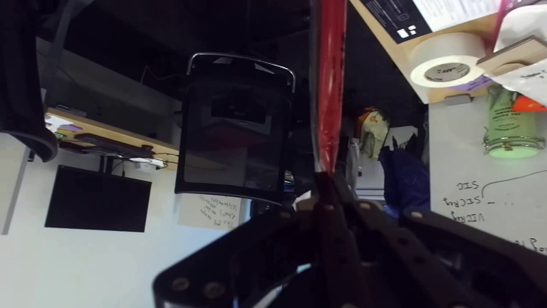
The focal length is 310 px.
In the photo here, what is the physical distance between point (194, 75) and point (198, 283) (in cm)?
160.6

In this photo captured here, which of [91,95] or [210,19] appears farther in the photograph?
[91,95]

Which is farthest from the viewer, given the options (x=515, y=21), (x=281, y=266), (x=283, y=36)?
(x=283, y=36)

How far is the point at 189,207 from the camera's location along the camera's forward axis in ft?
8.056

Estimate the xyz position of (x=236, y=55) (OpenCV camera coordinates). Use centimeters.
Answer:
(-19.5, -53.3, 167.0)

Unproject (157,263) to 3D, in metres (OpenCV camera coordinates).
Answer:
(-0.913, 0.851, 2.482)

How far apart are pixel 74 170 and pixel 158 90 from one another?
1.145 meters

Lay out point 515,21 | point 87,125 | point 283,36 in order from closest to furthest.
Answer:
point 515,21 < point 87,125 < point 283,36

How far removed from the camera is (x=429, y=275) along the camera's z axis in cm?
8.1

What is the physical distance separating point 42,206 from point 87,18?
1.232 meters

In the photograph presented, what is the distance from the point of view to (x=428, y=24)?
1.906 feet

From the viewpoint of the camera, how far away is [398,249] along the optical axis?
0.094 meters

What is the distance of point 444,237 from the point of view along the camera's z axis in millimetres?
110

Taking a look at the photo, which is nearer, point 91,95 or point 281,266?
point 281,266

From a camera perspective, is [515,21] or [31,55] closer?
[515,21]

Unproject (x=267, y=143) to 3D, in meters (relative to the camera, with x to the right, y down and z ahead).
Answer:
(-0.032, -0.065, 1.616)

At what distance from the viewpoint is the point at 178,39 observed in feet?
7.255

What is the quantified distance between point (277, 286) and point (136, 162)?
8.330 ft

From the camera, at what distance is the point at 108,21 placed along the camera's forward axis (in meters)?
2.070

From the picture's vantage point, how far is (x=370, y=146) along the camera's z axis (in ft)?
9.706

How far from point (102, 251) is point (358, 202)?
2.464 metres

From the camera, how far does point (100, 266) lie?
2.152 meters

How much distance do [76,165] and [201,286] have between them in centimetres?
244.9
